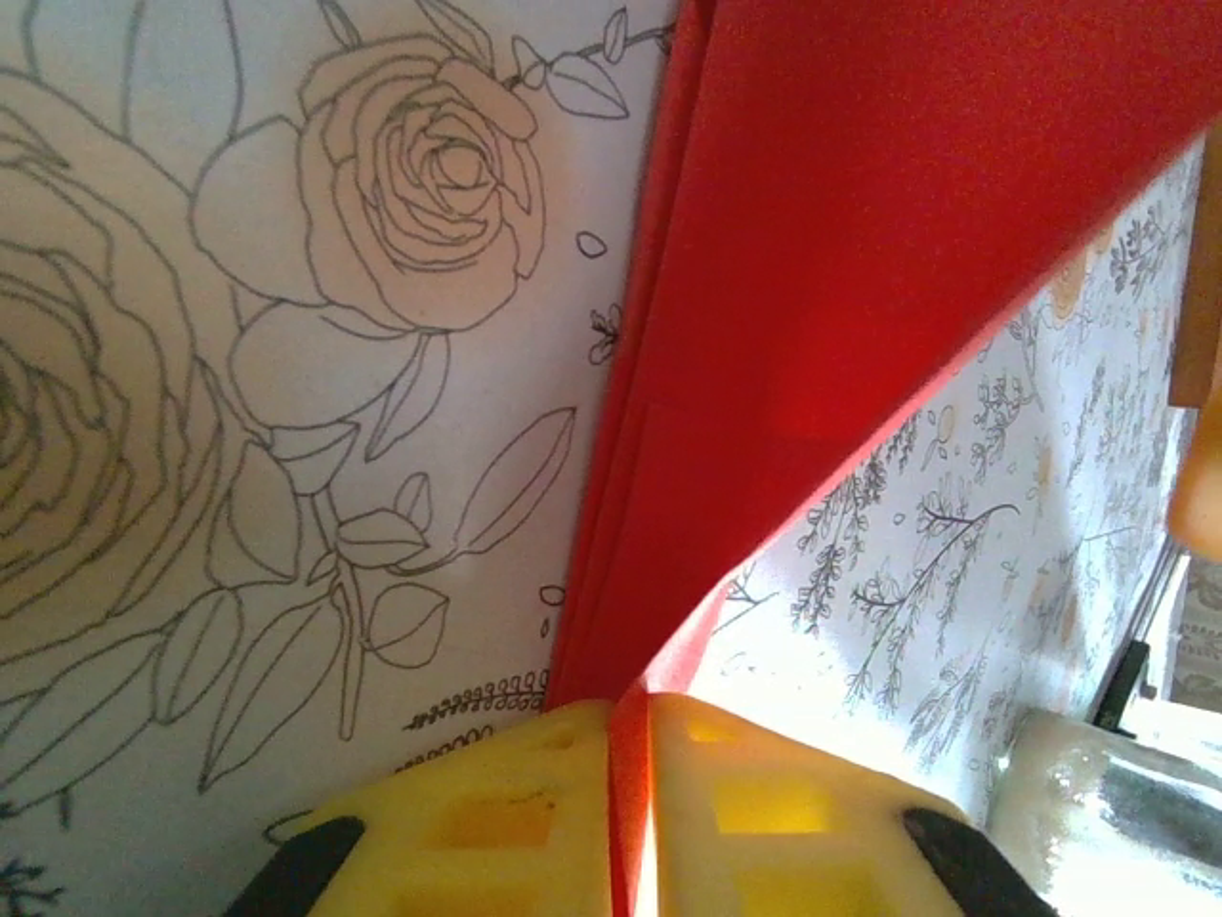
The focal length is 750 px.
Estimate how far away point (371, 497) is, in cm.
6.9
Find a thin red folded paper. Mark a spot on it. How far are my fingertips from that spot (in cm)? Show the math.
Where the fingertips would meet: at (631, 732), depth ≈ 9.4 cm
Thin red folded paper: at (860, 232), depth ≈ 8.5 cm
Ahead = object depth - fingertip depth = 8.5 - 9.4 = -0.9 cm
Right of the fingertips ≈ 2.6 cm
Down from the fingertips ≈ -6.0 cm
Straight-line distance = sqrt(ahead^2 + right^2 + down^2) = sqrt((-0.9)^2 + 2.6^2 + (-6.0)^2) = 6.6 cm
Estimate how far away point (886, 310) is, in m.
0.08
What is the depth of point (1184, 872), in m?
0.24
